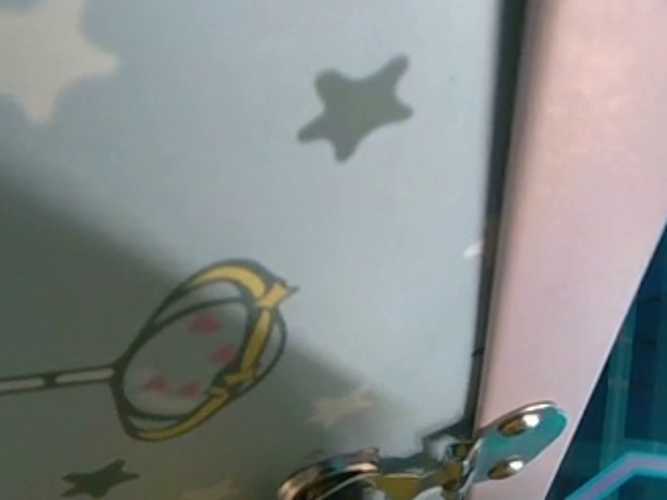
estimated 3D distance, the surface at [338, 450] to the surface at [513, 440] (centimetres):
2.2
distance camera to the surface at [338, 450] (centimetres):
7.8
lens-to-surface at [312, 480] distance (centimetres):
8.1
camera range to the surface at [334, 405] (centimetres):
7.0
